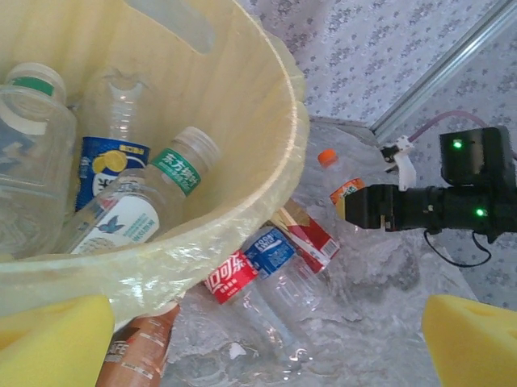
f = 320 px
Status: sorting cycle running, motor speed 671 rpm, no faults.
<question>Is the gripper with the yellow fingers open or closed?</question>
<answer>Open</answer>
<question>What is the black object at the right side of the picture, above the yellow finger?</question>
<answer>It is a black mechanical device with green lights, which looks like part of a robot arm.</answer>
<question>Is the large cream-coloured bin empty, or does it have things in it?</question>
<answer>It has bottles in it</answer>
<question>How far must you still advance to be level with the white-labelled bottle near (133, 214), in millimetres? Reply in plain English.</question>
<answer>Around 120 mm forward.</answer>
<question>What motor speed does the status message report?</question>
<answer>The reported motor speed is 671 rpm.</answer>
<question>How far left or right should I steer the arm to line up with the blue-and-yellow-labelled bottle near (109, 165), in millimetres? Reply in plain English.</question>
<answer>Around 129 mm left.</answer>
